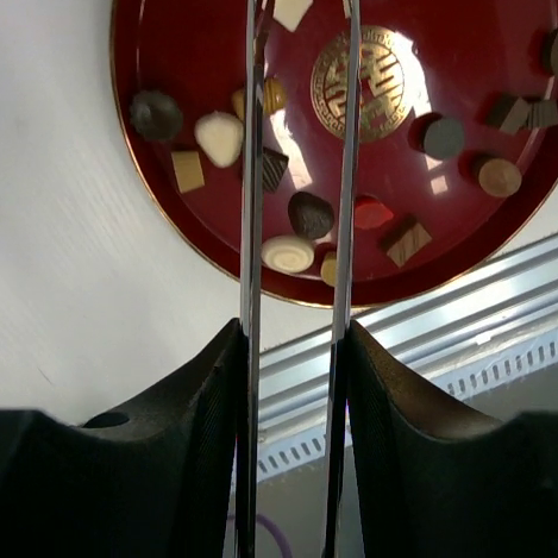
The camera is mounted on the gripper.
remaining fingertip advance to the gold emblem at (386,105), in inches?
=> Close to 7.9 in.
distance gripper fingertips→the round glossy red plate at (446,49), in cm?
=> Looks like 23.9 cm.
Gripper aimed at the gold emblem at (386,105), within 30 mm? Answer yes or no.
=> no
